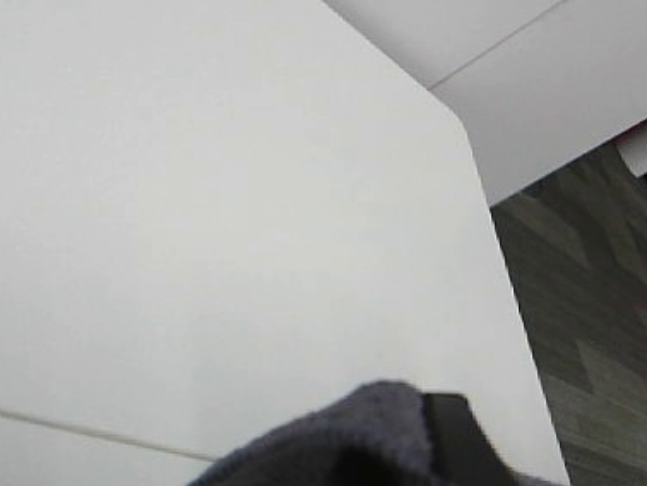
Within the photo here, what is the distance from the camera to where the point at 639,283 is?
4.533 m

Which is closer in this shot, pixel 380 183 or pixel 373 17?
pixel 380 183

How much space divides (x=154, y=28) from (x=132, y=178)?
0.562ft

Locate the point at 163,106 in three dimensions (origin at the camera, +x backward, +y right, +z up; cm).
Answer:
(-66.8, -12.2, 10.5)

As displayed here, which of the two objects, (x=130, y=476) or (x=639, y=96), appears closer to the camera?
(x=130, y=476)

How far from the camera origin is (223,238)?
0.647 metres

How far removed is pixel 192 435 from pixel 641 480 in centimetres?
302.1

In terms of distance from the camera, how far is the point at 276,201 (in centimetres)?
72.6

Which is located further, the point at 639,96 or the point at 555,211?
the point at 555,211

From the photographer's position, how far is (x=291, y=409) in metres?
0.610

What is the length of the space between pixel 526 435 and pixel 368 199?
0.300 meters

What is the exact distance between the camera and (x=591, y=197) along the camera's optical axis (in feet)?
15.165

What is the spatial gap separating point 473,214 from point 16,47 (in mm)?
625

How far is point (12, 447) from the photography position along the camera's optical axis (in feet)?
1.442

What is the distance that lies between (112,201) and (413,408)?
492 millimetres

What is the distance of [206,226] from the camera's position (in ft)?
2.093

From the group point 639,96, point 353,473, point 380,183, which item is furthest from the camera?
point 639,96

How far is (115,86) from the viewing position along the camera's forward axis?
25.08 inches

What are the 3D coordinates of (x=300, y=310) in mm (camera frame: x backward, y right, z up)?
(-675, -18, -54)

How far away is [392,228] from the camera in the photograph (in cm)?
87.0

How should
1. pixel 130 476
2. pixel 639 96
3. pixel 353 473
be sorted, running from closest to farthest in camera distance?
pixel 353 473 → pixel 130 476 → pixel 639 96

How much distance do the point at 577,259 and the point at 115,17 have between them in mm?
3496

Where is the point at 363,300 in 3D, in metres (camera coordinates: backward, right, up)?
(-0.758, 0.036, -0.052)
